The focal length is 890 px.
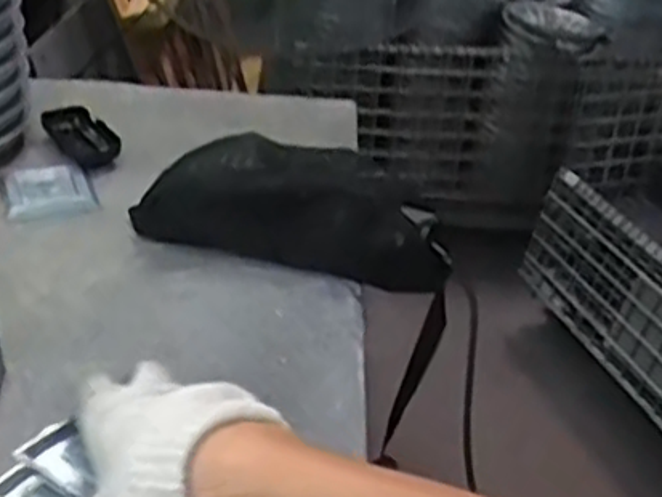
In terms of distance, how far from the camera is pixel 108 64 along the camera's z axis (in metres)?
2.401

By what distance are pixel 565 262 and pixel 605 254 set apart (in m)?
0.107

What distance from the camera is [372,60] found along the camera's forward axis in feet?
7.424

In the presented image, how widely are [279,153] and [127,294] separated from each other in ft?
0.649

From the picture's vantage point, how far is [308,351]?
2.291 feet

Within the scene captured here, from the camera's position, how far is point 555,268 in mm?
1900

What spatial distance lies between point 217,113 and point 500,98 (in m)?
1.408

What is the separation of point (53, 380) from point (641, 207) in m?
1.659

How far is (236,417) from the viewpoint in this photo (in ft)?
1.421

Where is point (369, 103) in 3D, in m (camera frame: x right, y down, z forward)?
(0.099, -0.376, 2.326)

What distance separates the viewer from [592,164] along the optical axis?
2188 millimetres

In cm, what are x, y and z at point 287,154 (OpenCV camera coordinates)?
(-4.0, -8.7, 82.5)

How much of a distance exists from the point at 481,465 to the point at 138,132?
1056 mm

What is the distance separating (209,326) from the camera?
0.700m

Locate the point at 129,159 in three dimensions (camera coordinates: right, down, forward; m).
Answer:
(-0.214, -0.094, 0.941)

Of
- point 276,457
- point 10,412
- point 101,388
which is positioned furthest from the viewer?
point 10,412

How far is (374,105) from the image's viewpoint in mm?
2324

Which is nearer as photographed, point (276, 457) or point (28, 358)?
point (276, 457)

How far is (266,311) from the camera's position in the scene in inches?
29.20

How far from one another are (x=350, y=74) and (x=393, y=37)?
152 mm

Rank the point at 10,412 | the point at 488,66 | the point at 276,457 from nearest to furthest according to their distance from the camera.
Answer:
the point at 276,457, the point at 10,412, the point at 488,66

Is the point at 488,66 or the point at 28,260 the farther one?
the point at 488,66

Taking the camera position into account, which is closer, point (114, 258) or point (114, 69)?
point (114, 258)
